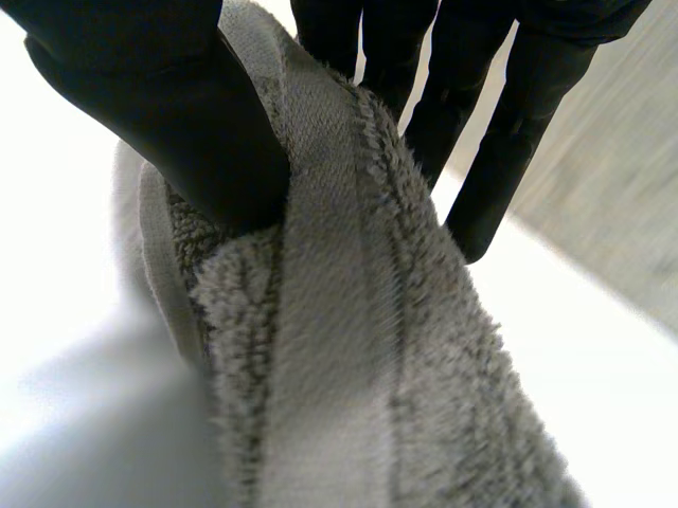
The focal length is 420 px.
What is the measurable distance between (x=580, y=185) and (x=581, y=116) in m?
0.100

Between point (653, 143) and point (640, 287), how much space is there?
0.200 metres

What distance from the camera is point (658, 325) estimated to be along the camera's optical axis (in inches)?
22.93

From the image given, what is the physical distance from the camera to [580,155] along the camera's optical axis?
613 millimetres

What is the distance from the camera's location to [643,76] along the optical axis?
1.833ft

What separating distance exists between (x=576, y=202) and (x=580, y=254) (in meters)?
0.079

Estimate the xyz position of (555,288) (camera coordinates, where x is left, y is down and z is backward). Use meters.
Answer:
(-0.253, 0.043, -0.476)

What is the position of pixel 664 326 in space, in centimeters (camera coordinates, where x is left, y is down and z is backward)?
(-46.2, 10.7, -57.9)

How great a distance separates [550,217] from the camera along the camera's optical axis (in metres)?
0.646

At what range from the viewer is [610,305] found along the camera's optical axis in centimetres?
54.6

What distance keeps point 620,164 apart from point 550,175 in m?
0.090

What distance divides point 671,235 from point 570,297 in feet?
0.724

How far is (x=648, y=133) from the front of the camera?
0.563m

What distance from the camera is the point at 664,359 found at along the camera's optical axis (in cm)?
46.8

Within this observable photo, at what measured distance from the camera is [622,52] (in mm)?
569

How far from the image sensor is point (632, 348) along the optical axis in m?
0.440

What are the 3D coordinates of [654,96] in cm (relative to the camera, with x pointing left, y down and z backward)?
(-42.9, -20.7, -55.5)

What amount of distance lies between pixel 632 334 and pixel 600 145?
27.8cm
